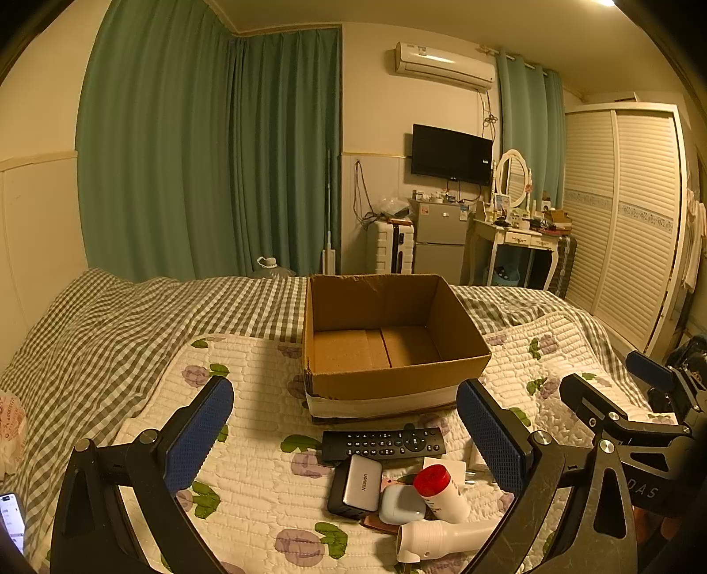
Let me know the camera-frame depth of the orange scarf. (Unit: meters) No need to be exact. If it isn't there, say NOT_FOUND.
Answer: NOT_FOUND
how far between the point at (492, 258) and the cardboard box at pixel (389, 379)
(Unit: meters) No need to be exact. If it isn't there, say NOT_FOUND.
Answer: 1.9
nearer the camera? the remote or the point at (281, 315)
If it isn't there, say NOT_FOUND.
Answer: remote
